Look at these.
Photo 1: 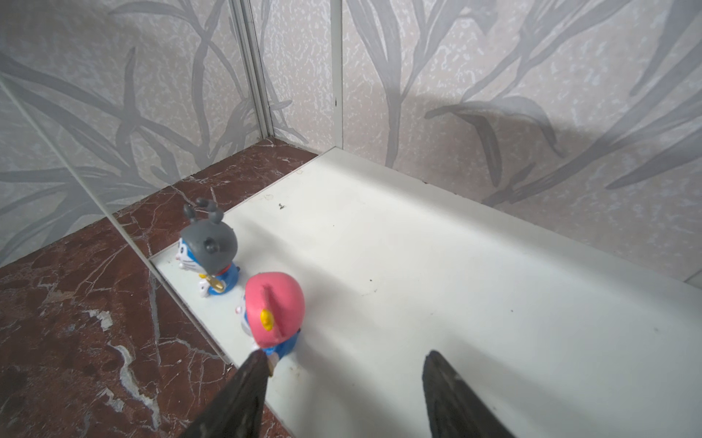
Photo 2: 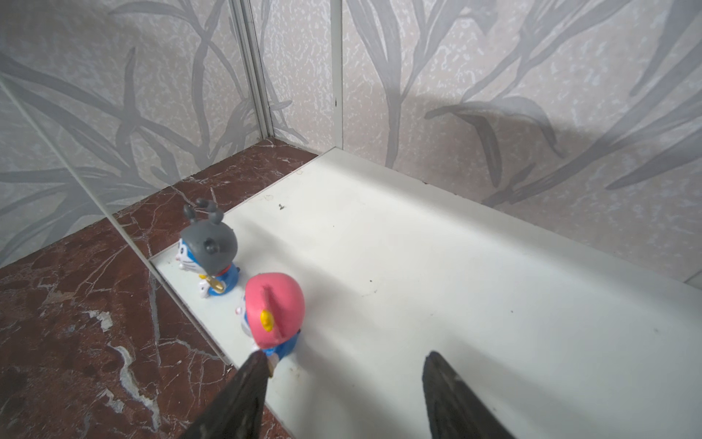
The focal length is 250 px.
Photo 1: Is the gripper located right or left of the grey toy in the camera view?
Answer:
right
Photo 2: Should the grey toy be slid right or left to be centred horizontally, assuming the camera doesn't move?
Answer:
right
